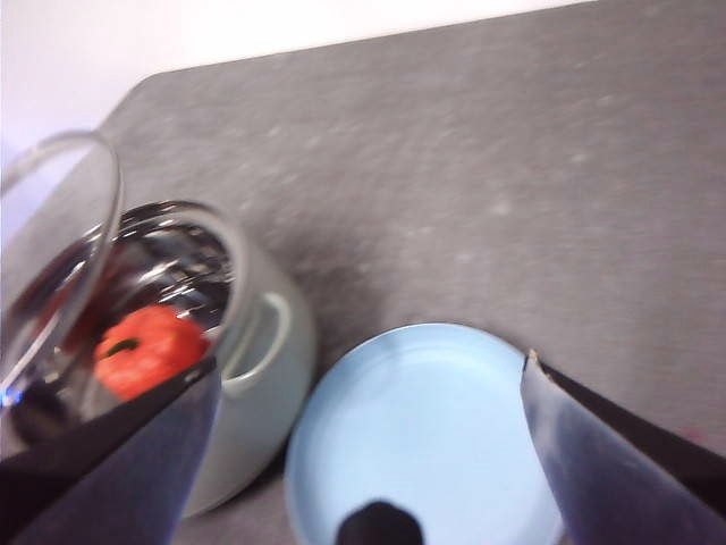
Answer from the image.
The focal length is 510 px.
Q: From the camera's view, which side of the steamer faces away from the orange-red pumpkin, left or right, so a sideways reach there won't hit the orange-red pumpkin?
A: right
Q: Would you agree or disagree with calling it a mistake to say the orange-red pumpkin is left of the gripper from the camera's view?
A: disagree
